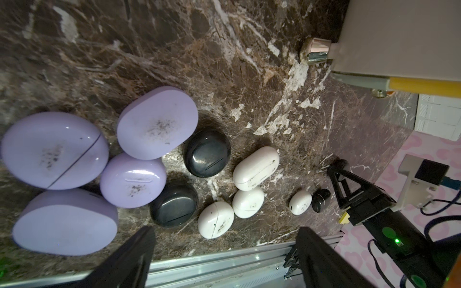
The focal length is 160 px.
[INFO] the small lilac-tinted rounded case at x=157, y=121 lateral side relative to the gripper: left
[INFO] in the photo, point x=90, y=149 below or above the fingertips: above
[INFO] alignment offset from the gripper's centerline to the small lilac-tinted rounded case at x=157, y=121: left by 4.7 cm / up by 5.0 cm
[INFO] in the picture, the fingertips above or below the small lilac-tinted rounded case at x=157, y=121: below
